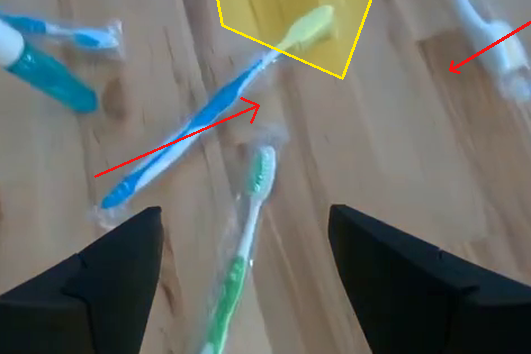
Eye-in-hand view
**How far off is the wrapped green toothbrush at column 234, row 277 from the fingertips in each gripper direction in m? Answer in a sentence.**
Go 0.001 m left, 0.081 m down and 0.072 m forward.

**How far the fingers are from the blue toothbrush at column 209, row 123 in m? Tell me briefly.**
Around 0.117 m to the blue toothbrush at column 209, row 123.

